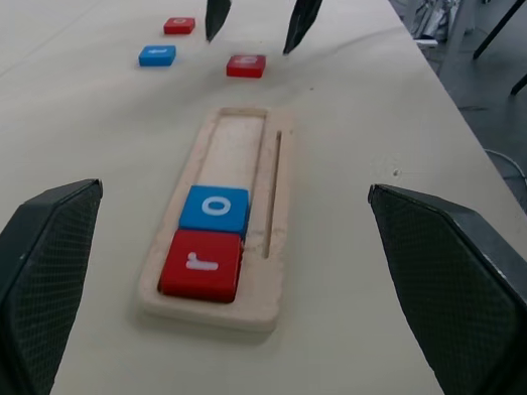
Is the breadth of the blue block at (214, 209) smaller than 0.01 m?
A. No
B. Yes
A
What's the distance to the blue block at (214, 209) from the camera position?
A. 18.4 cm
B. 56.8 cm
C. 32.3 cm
A
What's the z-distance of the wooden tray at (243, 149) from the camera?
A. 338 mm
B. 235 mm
B
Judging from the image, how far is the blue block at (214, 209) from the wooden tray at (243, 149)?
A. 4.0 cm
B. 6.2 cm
B
